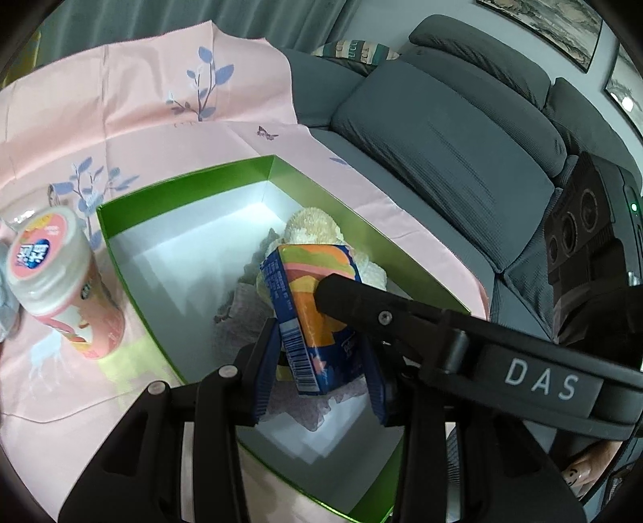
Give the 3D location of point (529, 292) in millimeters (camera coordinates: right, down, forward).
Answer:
(576, 79, 504)

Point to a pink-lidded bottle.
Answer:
[60,281]

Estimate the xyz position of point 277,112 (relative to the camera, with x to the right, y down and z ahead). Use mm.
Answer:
(-113, -382, 534)

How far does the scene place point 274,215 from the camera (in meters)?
0.293

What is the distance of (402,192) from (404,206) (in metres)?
0.069

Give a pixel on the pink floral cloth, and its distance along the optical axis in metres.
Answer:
(160, 112), 0.344 metres

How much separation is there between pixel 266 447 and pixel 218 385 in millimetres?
108

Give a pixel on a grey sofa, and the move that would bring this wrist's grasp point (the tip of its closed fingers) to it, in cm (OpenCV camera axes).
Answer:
(442,141), offset (30.9, -35.1, 39.4)

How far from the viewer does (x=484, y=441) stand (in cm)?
4.4

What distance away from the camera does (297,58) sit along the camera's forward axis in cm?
52.5

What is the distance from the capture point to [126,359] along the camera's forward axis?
133 millimetres

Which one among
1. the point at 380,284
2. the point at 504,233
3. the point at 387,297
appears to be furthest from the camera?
the point at 504,233

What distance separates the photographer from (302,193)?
25.6 centimetres

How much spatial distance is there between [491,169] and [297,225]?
0.588m

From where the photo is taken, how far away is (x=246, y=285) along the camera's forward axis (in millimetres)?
168

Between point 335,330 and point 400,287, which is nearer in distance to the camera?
point 335,330

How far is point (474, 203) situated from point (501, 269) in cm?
20.2

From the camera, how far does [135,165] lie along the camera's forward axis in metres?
0.257

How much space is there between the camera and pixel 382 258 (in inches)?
9.18

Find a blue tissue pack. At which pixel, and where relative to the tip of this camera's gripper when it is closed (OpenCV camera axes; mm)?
(309, 318), offset (-5, -12, -26)

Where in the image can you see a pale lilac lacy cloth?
(241, 314)

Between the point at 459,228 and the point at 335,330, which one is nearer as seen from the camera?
the point at 335,330

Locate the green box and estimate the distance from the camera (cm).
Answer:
(181, 181), 17.8 cm
